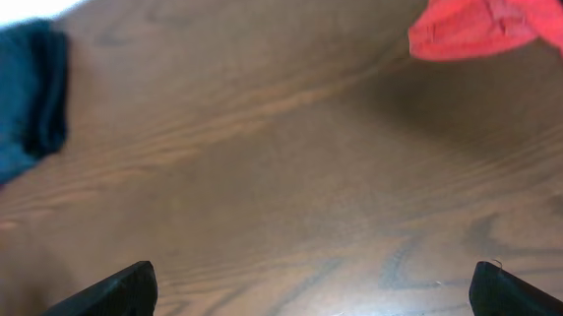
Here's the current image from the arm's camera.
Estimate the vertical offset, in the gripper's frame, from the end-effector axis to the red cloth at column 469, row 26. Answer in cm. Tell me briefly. It's 7.2 cm up.
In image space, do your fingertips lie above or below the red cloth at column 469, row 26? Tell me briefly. The fingertips appear below the red cloth at column 469, row 26 in the picture.
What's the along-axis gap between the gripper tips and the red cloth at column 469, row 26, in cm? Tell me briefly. It's 29.8 cm.
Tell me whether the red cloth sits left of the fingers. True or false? false
